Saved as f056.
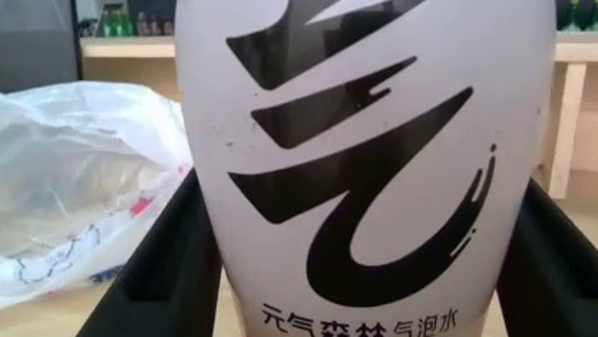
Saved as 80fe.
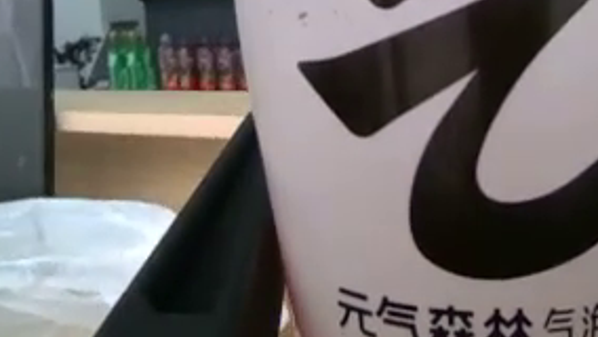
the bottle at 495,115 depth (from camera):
67 mm
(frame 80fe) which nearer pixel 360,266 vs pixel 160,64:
pixel 360,266
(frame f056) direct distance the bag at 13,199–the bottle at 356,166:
619 mm
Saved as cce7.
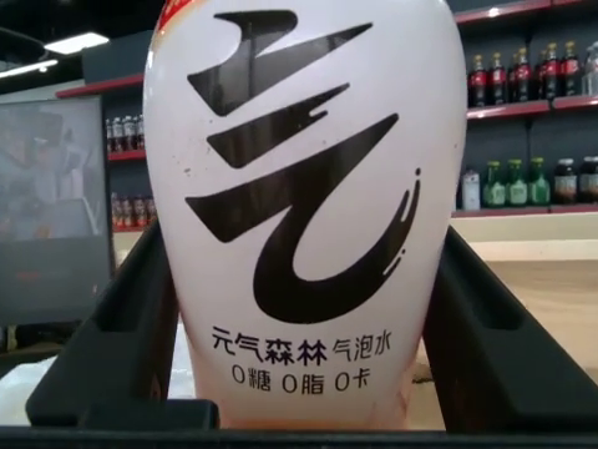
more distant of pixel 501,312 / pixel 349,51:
pixel 501,312
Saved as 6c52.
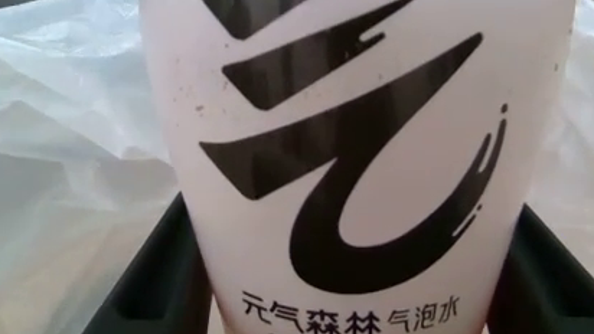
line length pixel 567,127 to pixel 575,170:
13 mm
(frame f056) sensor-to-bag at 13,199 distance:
579 mm
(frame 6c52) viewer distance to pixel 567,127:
132 mm
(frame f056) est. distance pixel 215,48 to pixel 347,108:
22 mm
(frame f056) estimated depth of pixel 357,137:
68 mm
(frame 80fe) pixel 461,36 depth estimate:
64 mm
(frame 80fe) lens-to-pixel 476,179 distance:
70 mm
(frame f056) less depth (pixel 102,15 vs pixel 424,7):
pixel 424,7
